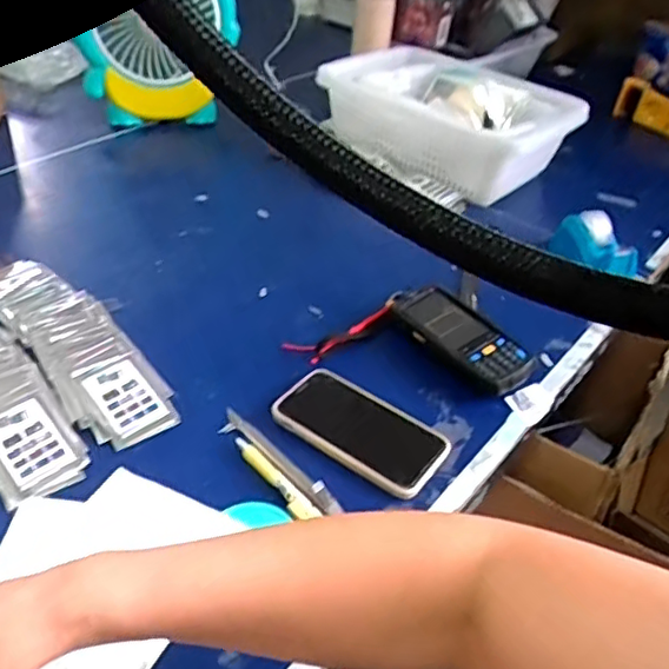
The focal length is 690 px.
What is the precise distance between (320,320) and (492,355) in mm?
192

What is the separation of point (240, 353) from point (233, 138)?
1.846 ft

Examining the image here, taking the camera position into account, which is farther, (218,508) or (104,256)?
(104,256)

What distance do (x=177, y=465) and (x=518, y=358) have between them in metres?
0.335

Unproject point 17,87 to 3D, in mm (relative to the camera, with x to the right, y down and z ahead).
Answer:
(-542, -421, 1183)

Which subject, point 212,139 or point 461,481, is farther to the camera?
point 212,139

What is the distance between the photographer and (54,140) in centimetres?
112.3

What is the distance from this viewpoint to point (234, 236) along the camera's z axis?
2.916 ft

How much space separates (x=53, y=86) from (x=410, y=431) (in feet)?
3.148

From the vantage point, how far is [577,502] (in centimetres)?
87.0

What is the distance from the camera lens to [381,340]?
0.721 m

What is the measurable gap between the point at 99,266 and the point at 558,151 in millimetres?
732

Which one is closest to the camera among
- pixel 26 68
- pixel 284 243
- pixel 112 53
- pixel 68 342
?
pixel 68 342

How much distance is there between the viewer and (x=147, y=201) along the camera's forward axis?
37.12 inches

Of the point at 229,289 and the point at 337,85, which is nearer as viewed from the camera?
the point at 229,289

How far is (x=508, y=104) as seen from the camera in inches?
44.75

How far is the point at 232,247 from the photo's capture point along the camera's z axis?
862mm

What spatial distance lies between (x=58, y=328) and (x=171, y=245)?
0.689 ft

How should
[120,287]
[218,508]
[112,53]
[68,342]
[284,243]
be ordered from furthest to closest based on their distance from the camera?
1. [112,53]
2. [284,243]
3. [120,287]
4. [68,342]
5. [218,508]

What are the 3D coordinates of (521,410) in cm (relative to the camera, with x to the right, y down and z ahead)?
(18.0, 7.3, 66.9)

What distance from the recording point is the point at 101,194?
95.1 centimetres

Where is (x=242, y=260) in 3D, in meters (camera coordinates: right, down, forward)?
(-0.112, -0.089, 0.838)

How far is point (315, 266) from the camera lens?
0.847 meters
